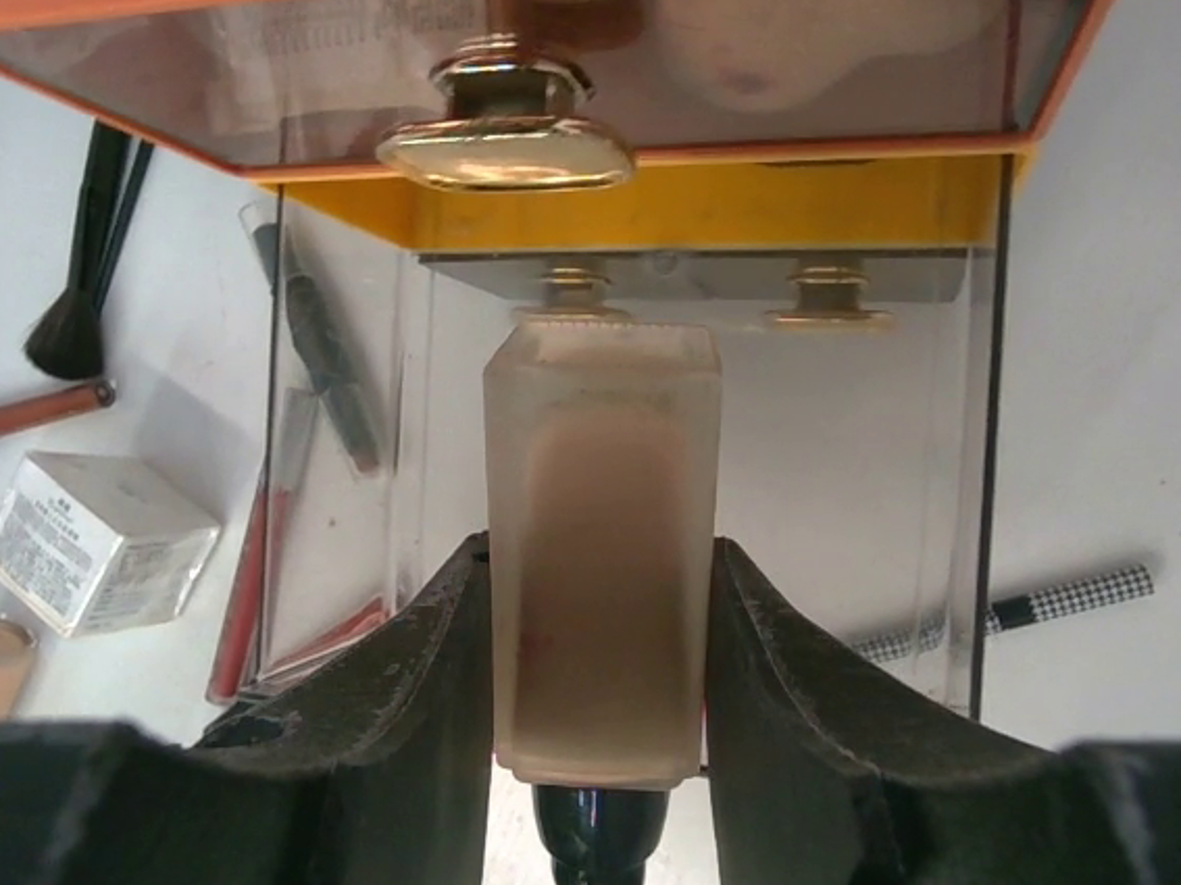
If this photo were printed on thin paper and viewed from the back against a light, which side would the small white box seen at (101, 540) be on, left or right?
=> Right.
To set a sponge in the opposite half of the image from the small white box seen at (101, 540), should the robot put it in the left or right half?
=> Right.
